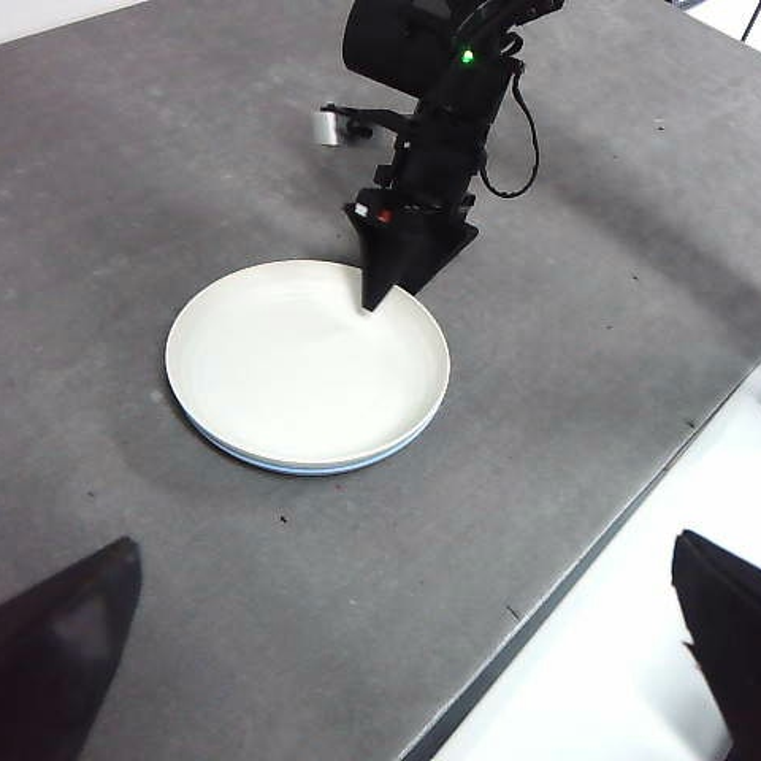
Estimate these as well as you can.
[request] Find: distance between gripper tips and the white plate at (x=295, y=365). In inches, please.
[reply] 17.1 inches
